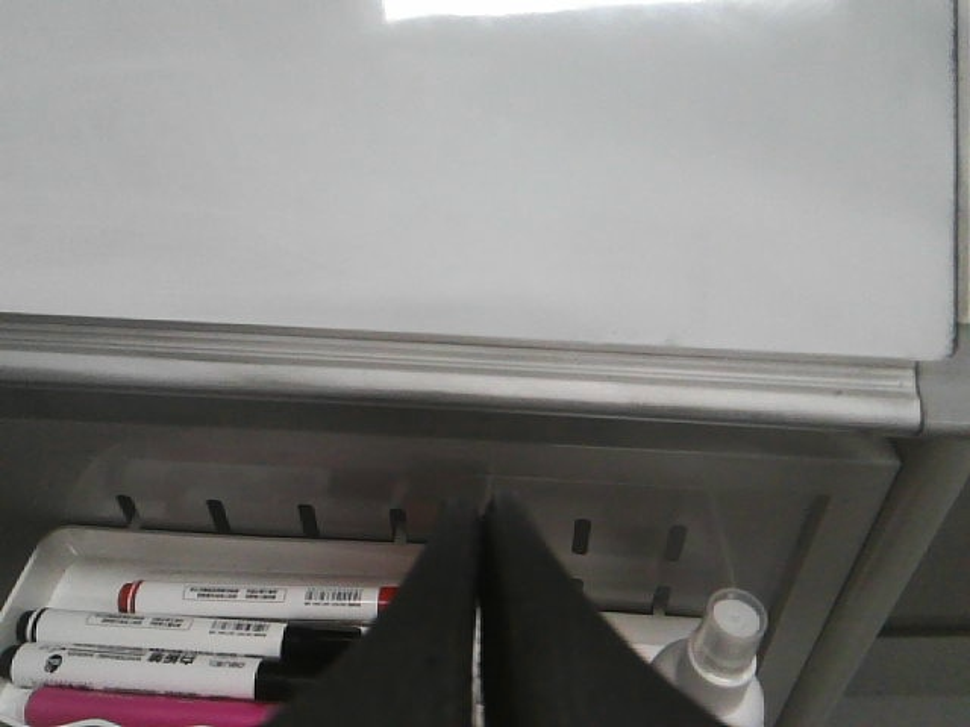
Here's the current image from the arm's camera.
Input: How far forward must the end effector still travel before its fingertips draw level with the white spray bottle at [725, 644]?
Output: Approximately 8.0 cm
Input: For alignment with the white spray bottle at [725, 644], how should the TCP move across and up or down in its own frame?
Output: 7.1 cm right, 9.2 cm down
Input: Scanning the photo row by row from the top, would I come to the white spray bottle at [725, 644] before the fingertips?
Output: No
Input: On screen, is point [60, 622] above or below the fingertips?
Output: Below
